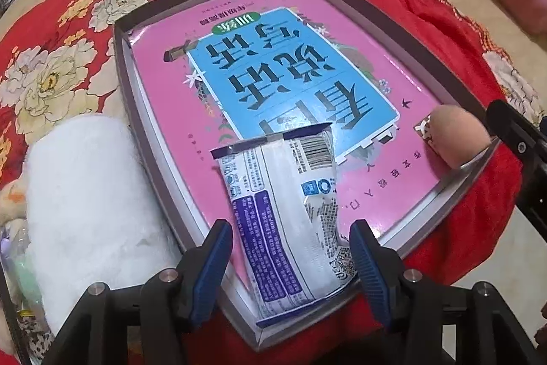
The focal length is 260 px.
For the white-and-purple wipes packet, the width is 2.0 inches.
Looking at the white fluffy roll and the white-and-purple wipes packet, what sits nearer the lens is the white fluffy roll.
